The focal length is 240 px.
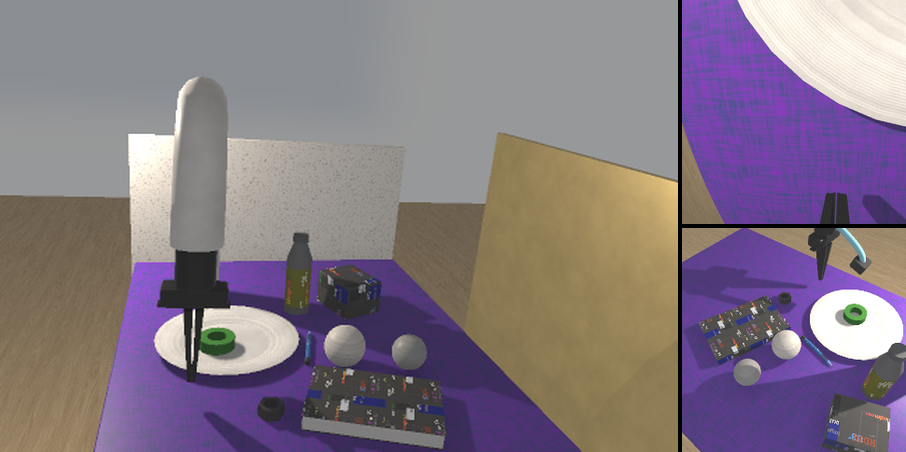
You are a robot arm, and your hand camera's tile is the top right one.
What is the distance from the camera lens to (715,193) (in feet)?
0.649

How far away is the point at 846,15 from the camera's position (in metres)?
0.102

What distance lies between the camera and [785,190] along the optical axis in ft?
0.575

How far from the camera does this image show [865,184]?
0.157m

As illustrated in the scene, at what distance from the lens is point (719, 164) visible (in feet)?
0.586

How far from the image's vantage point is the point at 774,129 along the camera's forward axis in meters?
0.151

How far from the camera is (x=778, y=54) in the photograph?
0.112m

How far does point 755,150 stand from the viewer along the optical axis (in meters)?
0.162

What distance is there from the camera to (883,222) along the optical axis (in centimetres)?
17.4
